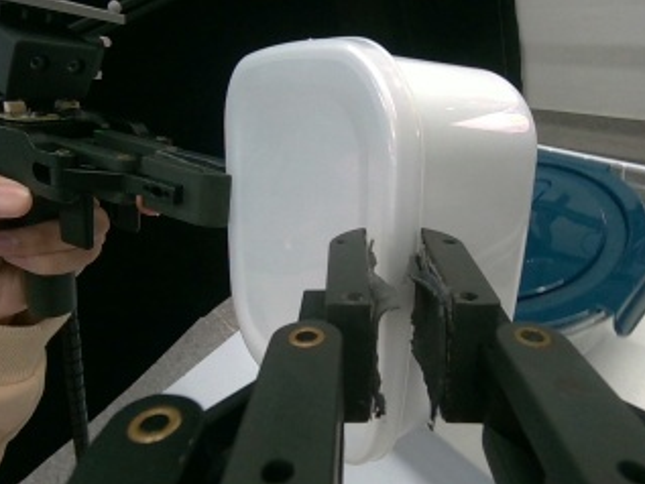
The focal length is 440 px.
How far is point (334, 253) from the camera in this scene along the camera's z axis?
0.322ft

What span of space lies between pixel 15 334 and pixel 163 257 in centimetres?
102.1

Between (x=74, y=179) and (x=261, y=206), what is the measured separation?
0.238 ft

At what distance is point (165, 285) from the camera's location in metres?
1.298

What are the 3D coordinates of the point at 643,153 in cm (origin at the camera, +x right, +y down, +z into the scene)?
(110.9, -30.6, 143.7)

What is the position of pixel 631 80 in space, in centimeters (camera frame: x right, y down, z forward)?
(107.0, -56.0, 144.4)

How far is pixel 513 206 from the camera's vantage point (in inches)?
6.37

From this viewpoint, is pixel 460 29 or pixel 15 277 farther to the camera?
pixel 460 29

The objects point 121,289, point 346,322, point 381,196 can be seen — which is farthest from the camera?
point 121,289

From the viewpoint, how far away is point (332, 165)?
14.2 cm

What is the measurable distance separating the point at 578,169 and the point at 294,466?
0.883ft

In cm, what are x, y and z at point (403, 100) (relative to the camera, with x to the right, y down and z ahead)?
(2.0, -3.5, 10.9)

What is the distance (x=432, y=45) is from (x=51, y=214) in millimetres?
1434

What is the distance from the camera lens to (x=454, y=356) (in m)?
0.077

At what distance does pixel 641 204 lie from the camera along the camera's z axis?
0.219 meters

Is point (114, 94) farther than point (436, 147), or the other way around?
point (114, 94)

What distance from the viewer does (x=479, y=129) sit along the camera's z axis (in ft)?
0.456

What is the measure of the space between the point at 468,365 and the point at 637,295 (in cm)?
16.1

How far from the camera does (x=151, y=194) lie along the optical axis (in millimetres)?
195

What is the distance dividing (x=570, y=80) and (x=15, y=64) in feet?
5.986

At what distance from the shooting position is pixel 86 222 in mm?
199

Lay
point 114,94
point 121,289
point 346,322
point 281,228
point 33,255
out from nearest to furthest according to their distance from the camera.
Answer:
1. point 346,322
2. point 281,228
3. point 33,255
4. point 114,94
5. point 121,289

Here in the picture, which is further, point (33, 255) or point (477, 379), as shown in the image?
point (33, 255)
